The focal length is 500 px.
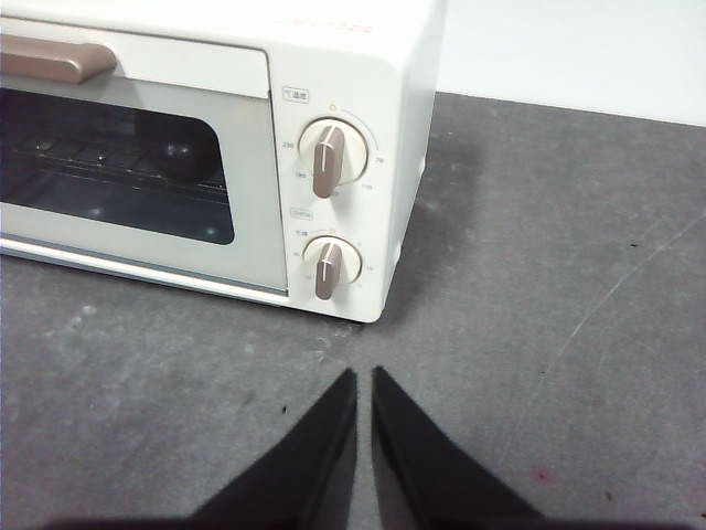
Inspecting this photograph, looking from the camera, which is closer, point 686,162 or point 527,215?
point 527,215

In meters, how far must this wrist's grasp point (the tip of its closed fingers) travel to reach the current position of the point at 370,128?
0.152

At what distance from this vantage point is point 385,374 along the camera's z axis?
0.120 m

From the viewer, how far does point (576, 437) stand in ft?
1.019

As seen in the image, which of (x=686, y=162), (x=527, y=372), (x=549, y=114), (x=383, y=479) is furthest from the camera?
(x=549, y=114)

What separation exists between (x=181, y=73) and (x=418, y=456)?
0.230 m

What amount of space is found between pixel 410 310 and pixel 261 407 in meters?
0.134

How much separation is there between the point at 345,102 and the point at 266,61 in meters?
0.041

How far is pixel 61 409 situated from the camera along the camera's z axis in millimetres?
308

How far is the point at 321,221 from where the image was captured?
286 millimetres

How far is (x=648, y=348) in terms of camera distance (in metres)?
0.367

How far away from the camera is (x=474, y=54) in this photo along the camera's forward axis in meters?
0.653

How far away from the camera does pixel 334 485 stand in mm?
86

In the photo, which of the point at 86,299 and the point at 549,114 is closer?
the point at 86,299

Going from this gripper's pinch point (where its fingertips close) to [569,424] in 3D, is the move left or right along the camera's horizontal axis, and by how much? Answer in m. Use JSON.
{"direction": "right", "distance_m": 0.131}

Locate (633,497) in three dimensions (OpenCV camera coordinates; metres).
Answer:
(0.155, 0.133, 0.284)

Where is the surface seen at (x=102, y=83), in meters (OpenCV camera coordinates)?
(-0.136, -0.094, 0.262)

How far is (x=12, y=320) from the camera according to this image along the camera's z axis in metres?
0.356

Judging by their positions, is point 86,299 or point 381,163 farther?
point 86,299

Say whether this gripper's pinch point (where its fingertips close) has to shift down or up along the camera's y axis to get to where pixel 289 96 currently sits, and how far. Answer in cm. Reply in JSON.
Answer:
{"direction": "up", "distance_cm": 11.0}

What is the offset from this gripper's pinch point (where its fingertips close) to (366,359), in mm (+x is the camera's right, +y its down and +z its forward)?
(3, 38, 225)

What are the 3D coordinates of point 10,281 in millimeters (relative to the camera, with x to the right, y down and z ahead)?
(-271, 14, 385)

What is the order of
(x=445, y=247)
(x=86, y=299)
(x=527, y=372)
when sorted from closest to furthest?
(x=527, y=372) → (x=86, y=299) → (x=445, y=247)

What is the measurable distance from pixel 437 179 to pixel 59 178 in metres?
0.343

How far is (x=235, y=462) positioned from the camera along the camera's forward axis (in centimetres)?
28.9

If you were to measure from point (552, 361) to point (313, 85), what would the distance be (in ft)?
0.819

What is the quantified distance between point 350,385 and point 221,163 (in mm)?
206
